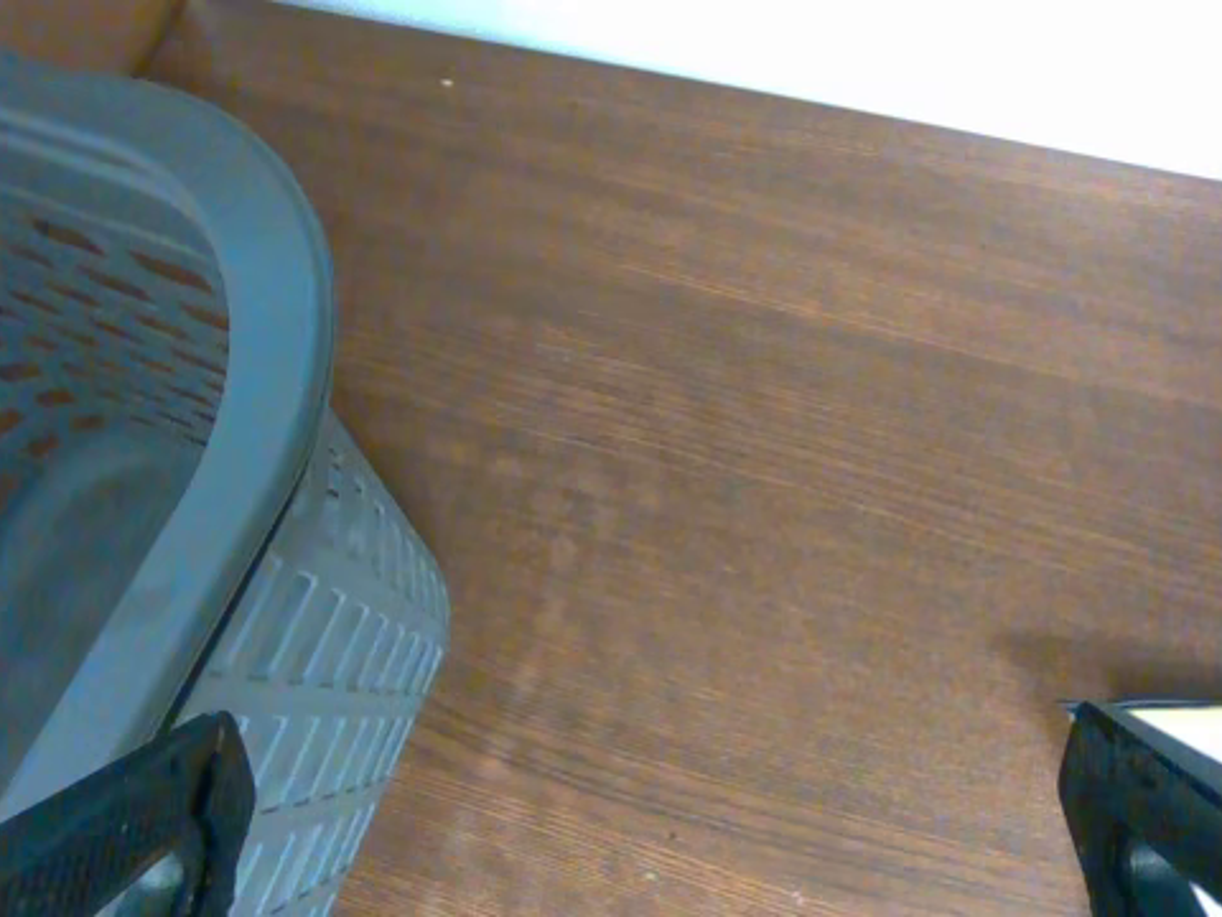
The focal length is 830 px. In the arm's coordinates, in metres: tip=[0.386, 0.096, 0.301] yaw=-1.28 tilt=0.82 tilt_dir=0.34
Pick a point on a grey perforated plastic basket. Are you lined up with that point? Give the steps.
Grey perforated plastic basket: at (77, 383)
Spot straight below the gripper: (697, 771)
Error right in the picture: about -0.280 m
Error up in the picture: about 0.162 m
Picture right, in the arm's axes = (cos(yaw), sin(yaw)) = (cos(-1.28), sin(-1.28)) = (0.287, -0.958)
Picture up, in the arm's axes = (-sin(yaw), cos(yaw)) = (0.958, 0.287)
Move = error right * picture right + error up * picture up = -0.280 * (0.287, -0.958) + 0.162 * (0.958, 0.287) = (0.075, 0.315) m
New position = tip + move = (0.386, 0.096) + (0.075, 0.315) = (0.461, 0.411) m
Distance to move = sqrt(0.075^2 + 0.315^2) = 0.324 m
Lined up (within 0.02 m)? 0.324 >= 0.02, so no
